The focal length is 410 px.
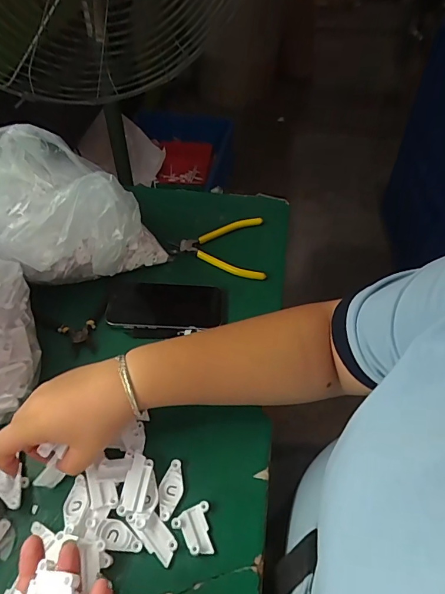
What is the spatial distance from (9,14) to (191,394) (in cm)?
59.8

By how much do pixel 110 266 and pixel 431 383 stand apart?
0.36m

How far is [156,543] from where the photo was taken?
0.37 metres

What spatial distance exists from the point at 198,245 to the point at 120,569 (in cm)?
39.9

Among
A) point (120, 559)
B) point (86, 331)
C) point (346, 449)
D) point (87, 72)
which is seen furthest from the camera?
point (87, 72)

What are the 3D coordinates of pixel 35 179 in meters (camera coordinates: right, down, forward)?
(-0.240, -0.150, 0.526)

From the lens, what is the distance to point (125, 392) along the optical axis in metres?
0.36

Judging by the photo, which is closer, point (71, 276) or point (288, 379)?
point (288, 379)

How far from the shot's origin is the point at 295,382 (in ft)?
1.27

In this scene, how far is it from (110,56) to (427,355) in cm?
75.2

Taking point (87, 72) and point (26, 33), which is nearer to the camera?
point (26, 33)

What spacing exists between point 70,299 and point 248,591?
0.39m

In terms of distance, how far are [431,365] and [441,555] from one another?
10.6 centimetres

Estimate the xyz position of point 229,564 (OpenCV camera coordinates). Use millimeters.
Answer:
(7, 239, 368)

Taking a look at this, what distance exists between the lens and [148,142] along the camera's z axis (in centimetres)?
185.0

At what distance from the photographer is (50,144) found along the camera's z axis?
1.504 feet

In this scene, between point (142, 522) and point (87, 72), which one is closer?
point (142, 522)

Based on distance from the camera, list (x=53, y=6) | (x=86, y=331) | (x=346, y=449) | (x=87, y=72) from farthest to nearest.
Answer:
(x=87, y=72), (x=53, y=6), (x=86, y=331), (x=346, y=449)

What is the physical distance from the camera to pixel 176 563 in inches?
14.37

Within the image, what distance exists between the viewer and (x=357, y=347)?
34.6cm

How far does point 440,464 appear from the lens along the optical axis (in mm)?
222

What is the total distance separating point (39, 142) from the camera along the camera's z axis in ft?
1.50

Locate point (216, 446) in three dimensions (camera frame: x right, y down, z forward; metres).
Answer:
(-0.007, 0.159, 0.436)
